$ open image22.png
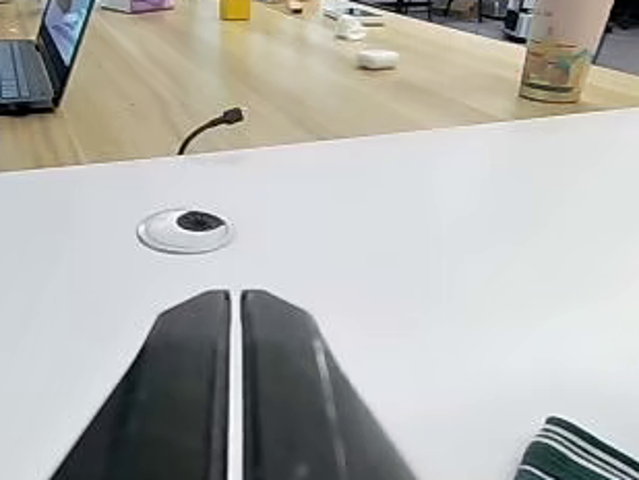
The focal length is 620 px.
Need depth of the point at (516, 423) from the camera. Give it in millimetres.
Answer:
253
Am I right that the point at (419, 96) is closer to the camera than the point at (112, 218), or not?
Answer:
no
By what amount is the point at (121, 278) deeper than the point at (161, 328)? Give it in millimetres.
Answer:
226
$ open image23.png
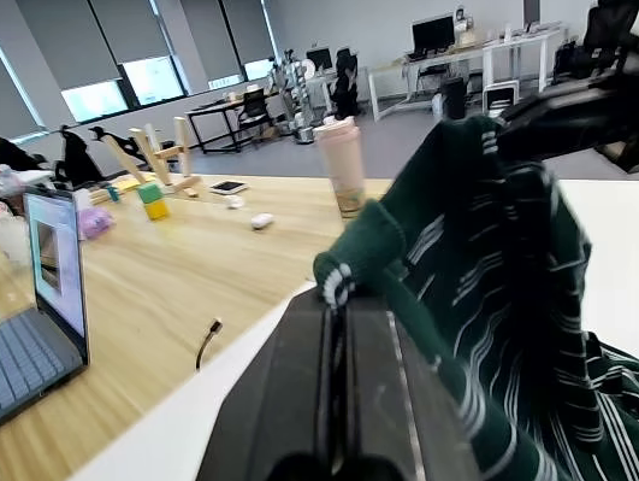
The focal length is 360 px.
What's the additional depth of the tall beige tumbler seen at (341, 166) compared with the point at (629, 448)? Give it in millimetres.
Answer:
465
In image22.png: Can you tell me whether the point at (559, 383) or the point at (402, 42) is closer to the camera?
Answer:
point at (559, 383)
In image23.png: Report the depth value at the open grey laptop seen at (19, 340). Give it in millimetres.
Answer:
568
